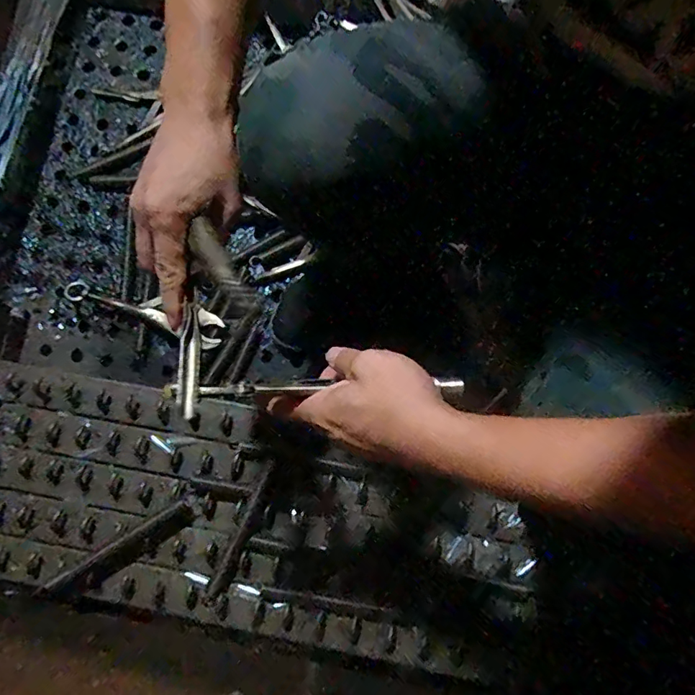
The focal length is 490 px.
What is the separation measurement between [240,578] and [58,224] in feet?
2.068

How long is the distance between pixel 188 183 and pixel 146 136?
1.896 ft

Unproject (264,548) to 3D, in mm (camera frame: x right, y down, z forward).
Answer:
(-110, 265, 642)

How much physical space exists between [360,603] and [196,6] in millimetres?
655

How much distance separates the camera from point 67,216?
0.804 m

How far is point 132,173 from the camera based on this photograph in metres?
0.830

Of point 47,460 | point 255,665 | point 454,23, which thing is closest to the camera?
point 255,665

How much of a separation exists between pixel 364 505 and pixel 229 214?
1.397 ft

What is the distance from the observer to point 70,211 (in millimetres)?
805

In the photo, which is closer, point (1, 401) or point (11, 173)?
point (1, 401)

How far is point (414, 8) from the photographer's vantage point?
780mm

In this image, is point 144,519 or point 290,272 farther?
point 290,272

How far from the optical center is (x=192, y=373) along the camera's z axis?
0.360 meters

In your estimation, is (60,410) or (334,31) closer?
(60,410)

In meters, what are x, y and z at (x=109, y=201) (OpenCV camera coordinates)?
(-0.397, -0.244, 0.813)

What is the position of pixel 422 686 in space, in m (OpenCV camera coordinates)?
(0.089, 0.401, 0.576)

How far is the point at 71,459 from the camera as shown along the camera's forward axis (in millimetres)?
676

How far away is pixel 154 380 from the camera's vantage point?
0.783 meters

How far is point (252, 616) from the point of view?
2.068 ft

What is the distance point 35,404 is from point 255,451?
1.089ft

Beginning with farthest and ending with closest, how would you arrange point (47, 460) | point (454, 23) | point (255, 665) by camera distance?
point (454, 23)
point (47, 460)
point (255, 665)

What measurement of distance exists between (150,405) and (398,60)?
2.132 ft

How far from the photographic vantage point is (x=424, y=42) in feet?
2.517
